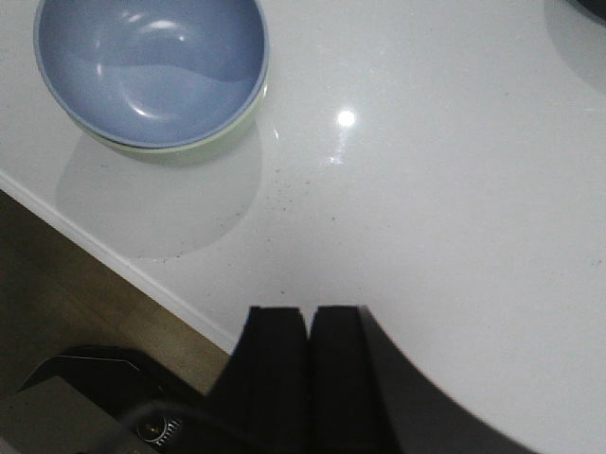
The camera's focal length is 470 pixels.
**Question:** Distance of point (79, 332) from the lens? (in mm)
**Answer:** 1019 mm

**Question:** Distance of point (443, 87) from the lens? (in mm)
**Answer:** 360 mm

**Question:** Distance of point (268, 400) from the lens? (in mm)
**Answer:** 80 mm

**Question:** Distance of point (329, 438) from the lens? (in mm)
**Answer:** 75 mm

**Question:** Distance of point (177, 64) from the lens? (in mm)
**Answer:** 334 mm

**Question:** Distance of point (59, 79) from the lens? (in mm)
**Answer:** 276 mm

